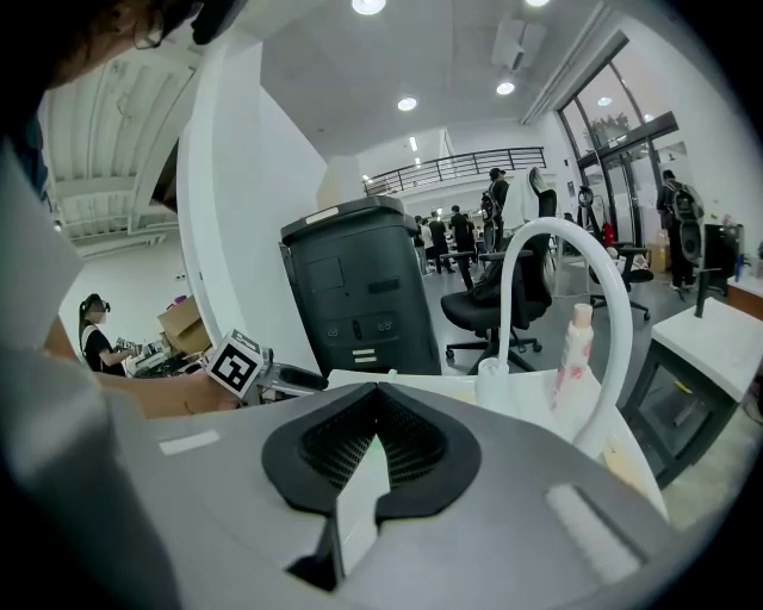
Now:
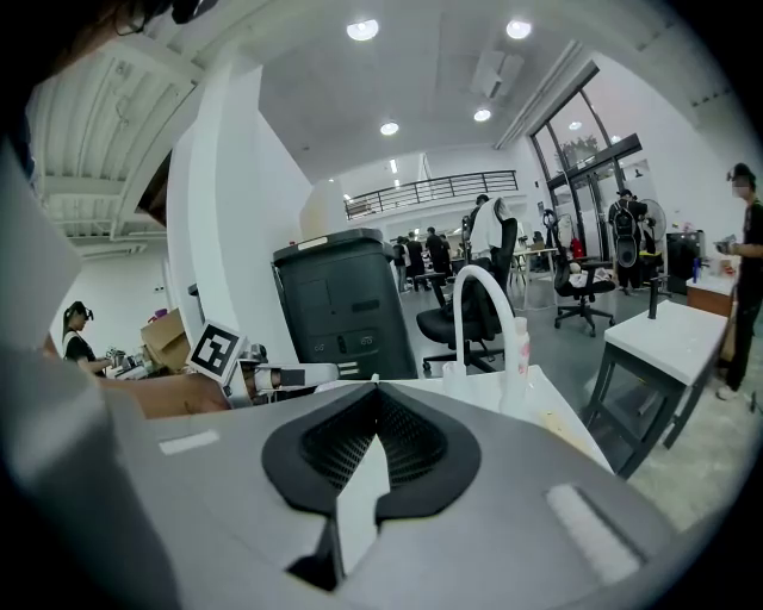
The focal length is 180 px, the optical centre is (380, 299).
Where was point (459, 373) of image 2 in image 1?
[499, 374]
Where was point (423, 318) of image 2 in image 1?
[449, 302]
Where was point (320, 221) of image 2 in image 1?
[333, 195]
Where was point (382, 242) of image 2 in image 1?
[402, 213]
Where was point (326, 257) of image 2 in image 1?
[338, 232]
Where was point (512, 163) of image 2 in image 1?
[539, 140]
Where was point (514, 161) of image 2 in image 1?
[541, 138]
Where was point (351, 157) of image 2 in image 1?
[368, 136]
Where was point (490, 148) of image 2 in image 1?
[515, 123]
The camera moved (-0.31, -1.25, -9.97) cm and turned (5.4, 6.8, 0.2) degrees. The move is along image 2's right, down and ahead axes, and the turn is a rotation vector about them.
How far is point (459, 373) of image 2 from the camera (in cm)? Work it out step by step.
Same point in image 1: (499, 374)
Lens distortion: too large to triangulate
Depth ≈ 37.8 cm
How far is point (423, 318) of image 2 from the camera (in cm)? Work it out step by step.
Same point in image 1: (449, 302)
Lens distortion: small
Without the rotation = (449, 302) rotated by (-5.4, -6.8, -0.2) degrees = (426, 318)
Parallax in x = 426 - 423 = 3 px, too small to triangulate
Depth ≈ 120.1 cm
